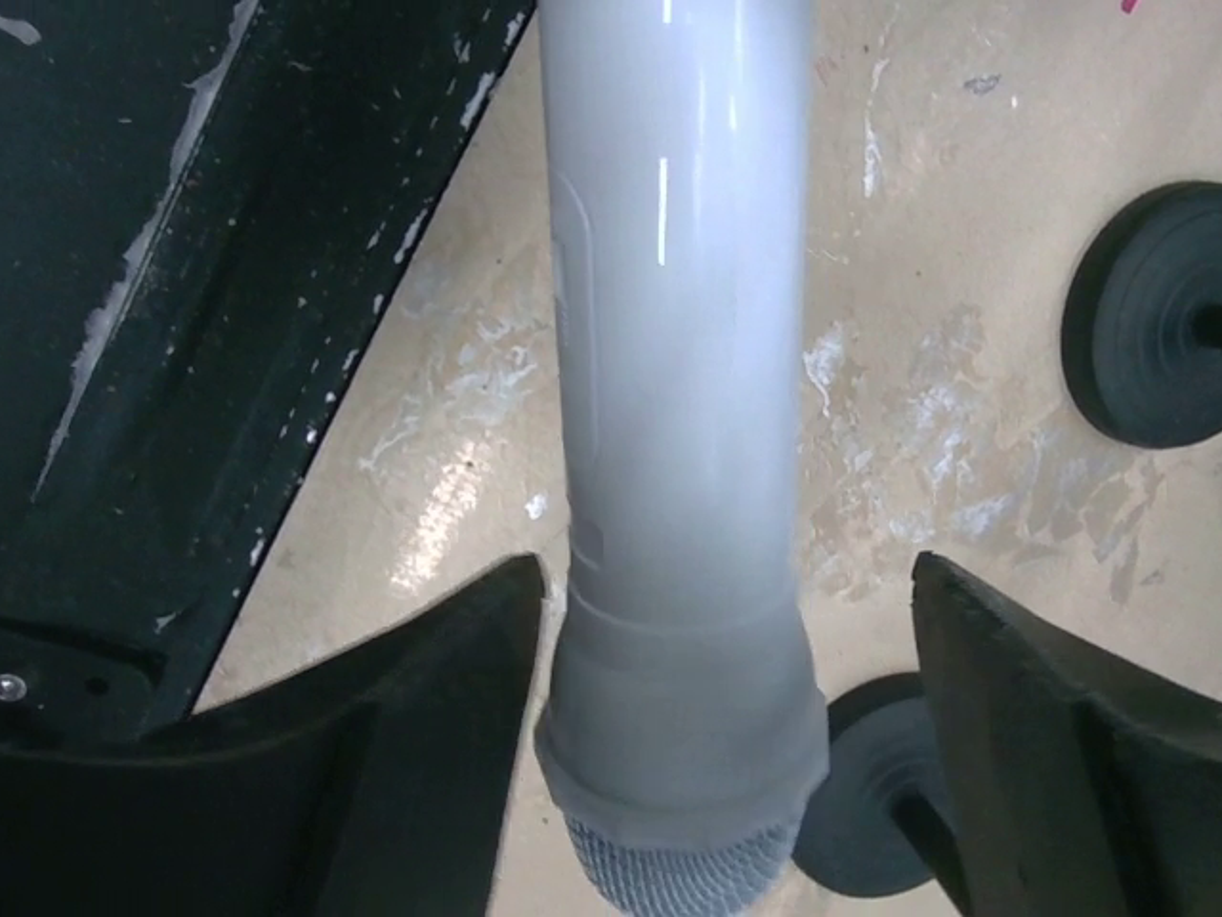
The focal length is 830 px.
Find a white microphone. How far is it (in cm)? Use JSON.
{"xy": [680, 725], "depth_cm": 11.7}
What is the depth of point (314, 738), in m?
0.07
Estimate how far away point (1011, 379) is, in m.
0.33
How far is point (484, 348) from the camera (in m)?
0.27
